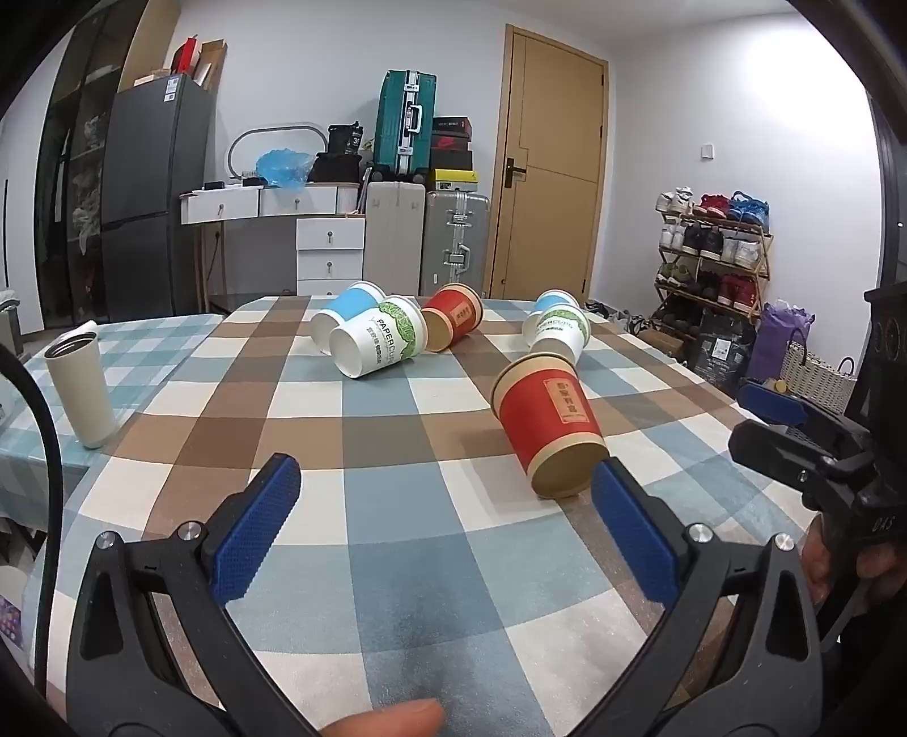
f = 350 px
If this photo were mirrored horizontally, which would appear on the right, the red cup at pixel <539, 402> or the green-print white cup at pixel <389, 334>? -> the green-print white cup
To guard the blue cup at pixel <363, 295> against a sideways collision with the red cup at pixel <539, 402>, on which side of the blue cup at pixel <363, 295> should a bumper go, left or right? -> right
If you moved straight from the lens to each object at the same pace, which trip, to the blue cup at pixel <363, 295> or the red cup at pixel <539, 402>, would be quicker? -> the red cup
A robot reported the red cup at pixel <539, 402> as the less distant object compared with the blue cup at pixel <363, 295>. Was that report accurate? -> yes
